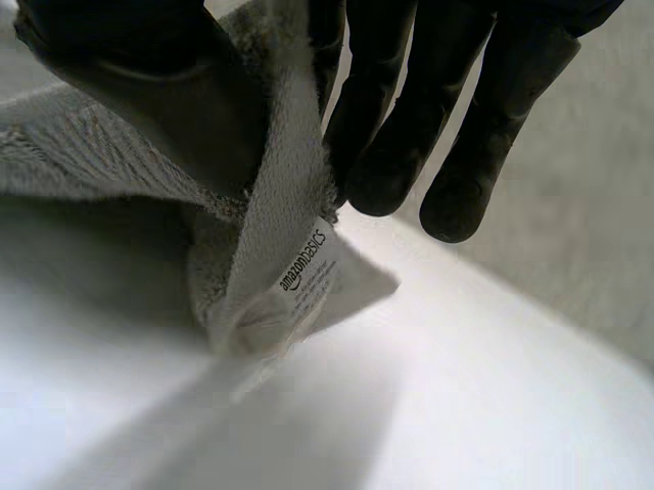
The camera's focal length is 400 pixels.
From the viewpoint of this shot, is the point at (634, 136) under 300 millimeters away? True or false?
False
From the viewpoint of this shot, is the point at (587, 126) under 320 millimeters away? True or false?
False
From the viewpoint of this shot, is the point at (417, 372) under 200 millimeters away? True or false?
False
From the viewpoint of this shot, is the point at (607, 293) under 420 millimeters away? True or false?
False
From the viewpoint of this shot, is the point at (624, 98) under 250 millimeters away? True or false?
False
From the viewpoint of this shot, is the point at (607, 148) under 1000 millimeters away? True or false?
True
